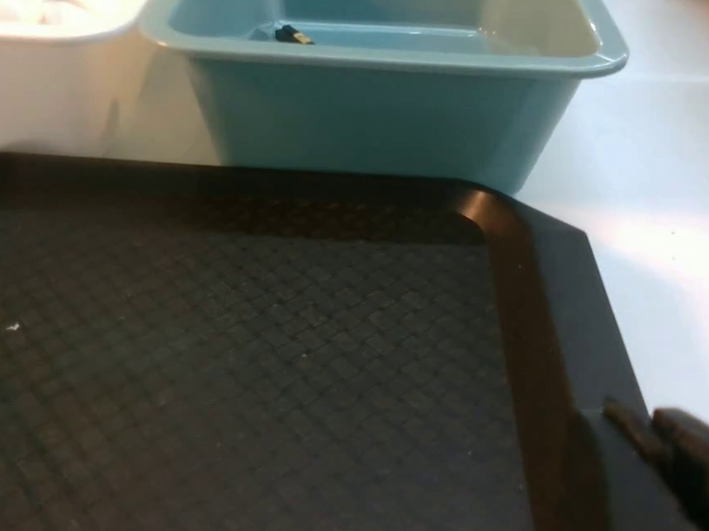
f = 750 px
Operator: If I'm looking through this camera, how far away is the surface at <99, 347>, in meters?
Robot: About 0.322 meters
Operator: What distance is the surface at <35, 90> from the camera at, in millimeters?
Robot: About 394 millimeters
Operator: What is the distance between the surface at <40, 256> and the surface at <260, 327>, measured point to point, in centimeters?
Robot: About 12.2 centimeters
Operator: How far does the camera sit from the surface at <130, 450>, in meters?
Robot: About 0.280 meters
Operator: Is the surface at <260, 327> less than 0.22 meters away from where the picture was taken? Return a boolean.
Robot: False
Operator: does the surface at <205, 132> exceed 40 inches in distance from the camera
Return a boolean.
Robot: False
